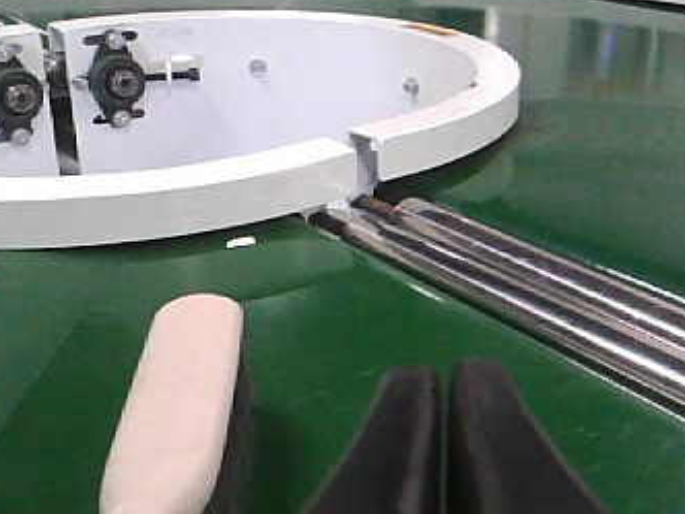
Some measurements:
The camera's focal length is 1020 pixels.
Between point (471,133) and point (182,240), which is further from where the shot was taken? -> Point (471,133).
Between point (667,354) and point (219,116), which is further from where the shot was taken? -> Point (219,116).
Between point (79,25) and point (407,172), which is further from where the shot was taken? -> Point (79,25).
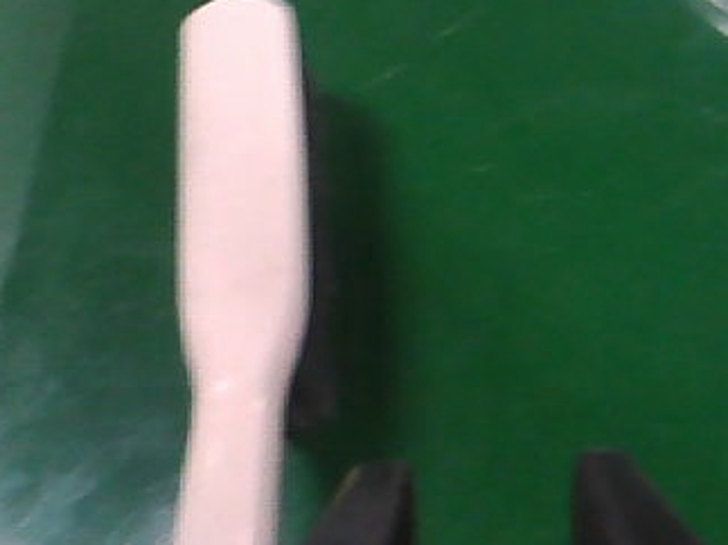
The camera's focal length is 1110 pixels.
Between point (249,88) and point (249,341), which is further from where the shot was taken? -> Point (249,88).
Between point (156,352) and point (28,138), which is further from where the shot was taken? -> Point (28,138).
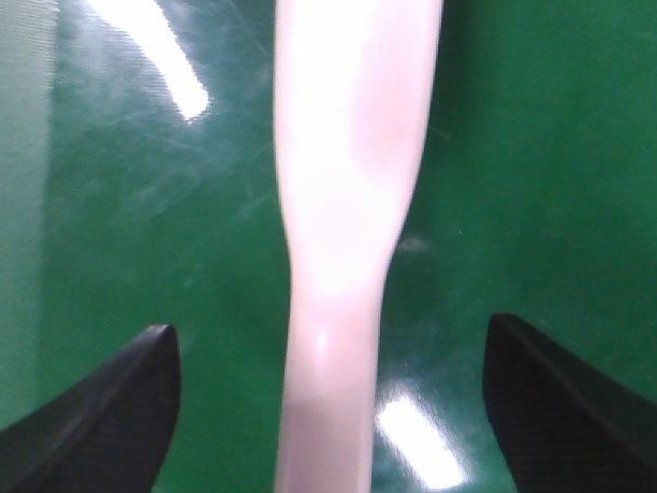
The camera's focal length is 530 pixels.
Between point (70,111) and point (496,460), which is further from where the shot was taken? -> Point (496,460).
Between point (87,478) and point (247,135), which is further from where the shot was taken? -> Point (247,135).
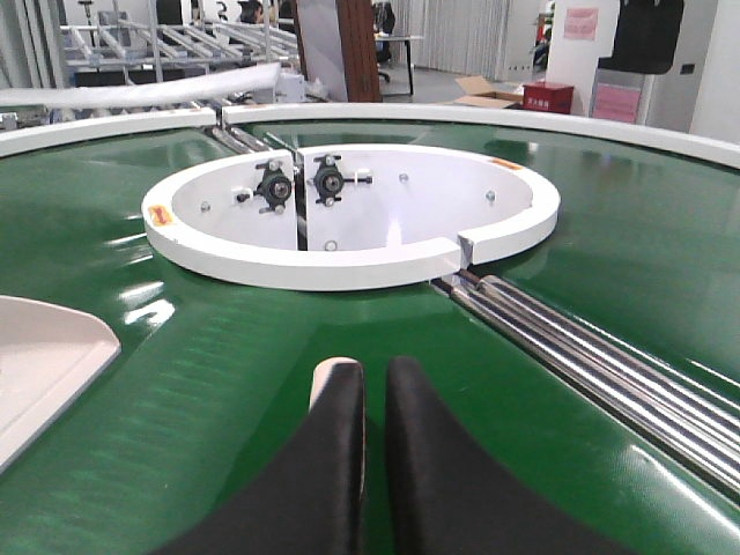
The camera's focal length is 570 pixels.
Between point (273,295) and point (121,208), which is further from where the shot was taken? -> Point (121,208).
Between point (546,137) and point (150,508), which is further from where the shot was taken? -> Point (546,137).
